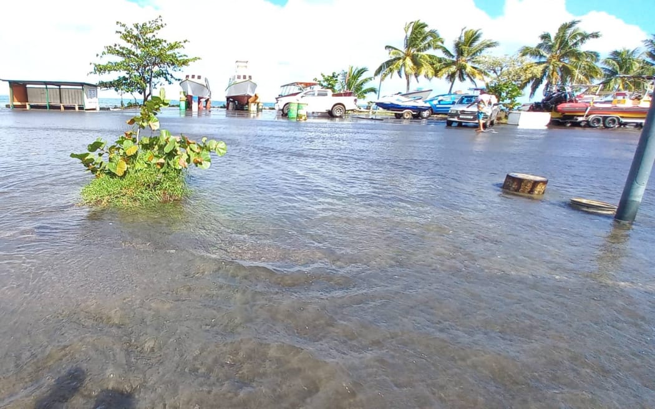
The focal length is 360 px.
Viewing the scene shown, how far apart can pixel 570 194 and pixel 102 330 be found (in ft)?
23.1

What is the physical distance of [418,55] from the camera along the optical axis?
38.5m

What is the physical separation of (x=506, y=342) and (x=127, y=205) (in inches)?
174

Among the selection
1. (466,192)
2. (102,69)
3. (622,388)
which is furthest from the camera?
(102,69)

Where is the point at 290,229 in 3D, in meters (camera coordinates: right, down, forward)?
(-0.42, 0.29, 4.07)

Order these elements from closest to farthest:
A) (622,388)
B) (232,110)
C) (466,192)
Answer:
1. (622,388)
2. (466,192)
3. (232,110)

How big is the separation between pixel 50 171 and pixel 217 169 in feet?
9.25

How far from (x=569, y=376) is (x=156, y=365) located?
91.1 inches

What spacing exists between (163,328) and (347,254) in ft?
5.76

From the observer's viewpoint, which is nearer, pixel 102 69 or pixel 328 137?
pixel 328 137

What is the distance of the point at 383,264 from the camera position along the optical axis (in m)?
3.31

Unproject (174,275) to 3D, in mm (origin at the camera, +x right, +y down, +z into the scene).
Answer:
(-1254, 580, 2936)

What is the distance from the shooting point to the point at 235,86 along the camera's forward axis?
3609 centimetres

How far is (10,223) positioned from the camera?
3.85m

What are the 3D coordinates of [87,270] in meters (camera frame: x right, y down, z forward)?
(-1.97, 0.54, 2.93)

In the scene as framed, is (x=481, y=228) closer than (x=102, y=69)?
Yes

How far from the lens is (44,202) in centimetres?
459

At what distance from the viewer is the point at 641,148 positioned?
173 inches

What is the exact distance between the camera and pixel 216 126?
17.5 meters

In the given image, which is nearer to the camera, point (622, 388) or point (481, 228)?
point (622, 388)

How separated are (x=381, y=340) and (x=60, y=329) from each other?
2003 mm

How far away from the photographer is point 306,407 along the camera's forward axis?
1755mm

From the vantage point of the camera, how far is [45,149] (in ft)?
28.1
